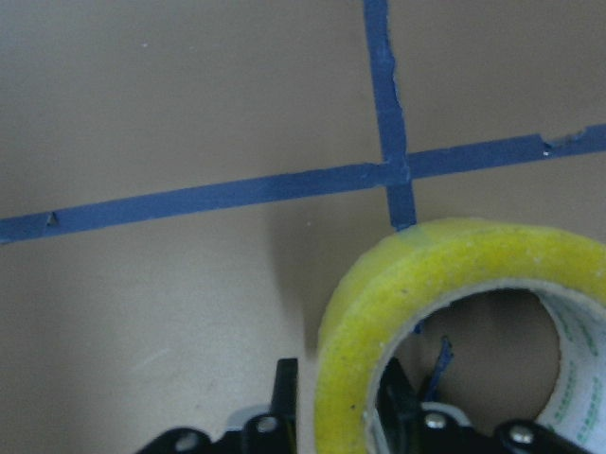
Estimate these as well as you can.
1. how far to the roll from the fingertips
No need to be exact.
0.07 m
